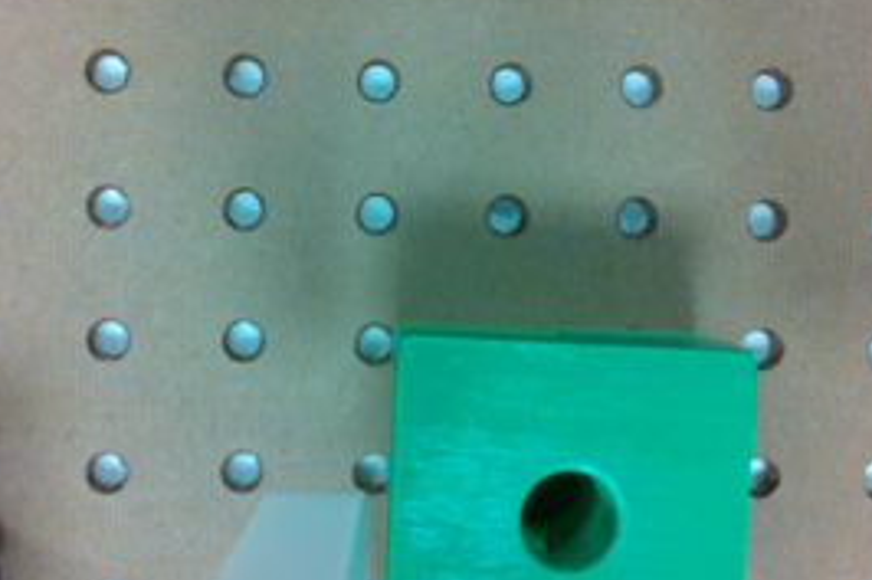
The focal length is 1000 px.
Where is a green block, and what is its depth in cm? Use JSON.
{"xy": [568, 519], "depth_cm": 18.6}
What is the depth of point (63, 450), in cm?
19.3
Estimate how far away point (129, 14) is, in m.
0.189
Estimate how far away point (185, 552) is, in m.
0.195
